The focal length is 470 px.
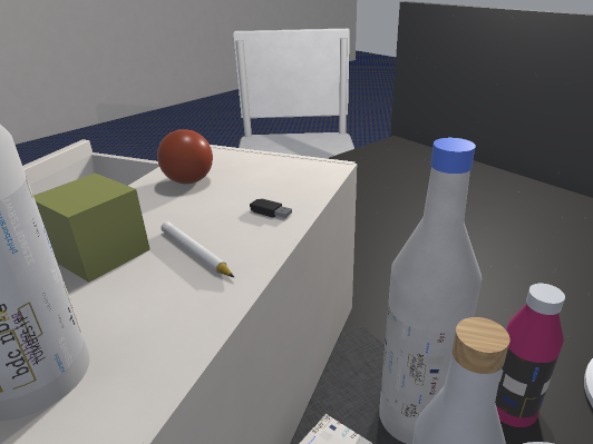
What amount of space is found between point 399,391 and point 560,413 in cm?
19.5

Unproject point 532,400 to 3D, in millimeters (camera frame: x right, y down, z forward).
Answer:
(233, 176, 454)

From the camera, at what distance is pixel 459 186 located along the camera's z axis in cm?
34.7

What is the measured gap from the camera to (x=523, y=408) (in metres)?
0.461

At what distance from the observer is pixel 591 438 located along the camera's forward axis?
0.459 metres

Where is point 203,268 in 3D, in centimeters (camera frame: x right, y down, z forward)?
(-7.3, 3.7, 37.0)

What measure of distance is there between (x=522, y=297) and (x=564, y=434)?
226 millimetres

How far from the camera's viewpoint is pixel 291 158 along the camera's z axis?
0.568 metres

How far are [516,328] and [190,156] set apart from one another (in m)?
0.358

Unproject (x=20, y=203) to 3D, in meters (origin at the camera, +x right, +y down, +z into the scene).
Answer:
(-0.128, -0.009, 0.223)

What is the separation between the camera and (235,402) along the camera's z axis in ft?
1.073

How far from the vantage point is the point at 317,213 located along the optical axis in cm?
44.5

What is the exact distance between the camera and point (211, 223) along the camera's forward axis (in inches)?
17.10

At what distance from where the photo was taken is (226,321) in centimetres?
31.5

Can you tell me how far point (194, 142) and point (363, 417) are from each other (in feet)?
1.104

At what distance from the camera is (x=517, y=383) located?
1.474 feet
